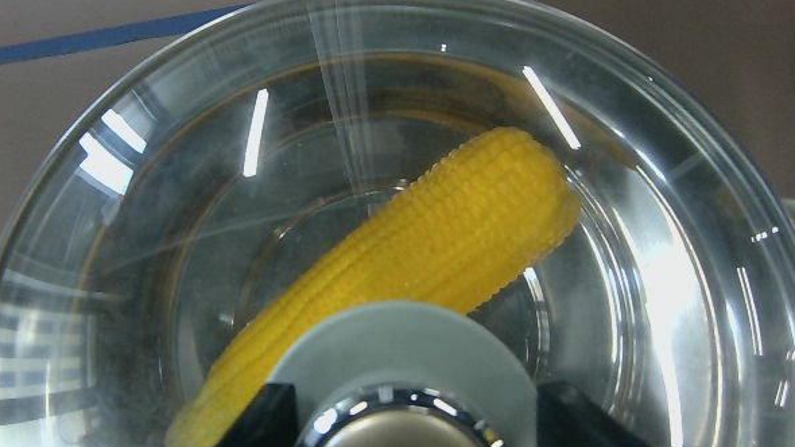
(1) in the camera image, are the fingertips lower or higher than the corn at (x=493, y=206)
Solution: lower
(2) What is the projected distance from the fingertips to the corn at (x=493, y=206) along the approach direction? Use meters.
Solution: around 0.061 m
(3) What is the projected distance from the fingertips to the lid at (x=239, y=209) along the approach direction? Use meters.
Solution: around 0.109 m
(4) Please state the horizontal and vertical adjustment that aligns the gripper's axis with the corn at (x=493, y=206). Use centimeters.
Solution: 3.2 cm to the right / 4.1 cm up
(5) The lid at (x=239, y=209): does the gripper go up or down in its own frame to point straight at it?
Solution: up
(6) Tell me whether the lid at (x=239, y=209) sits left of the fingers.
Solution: yes
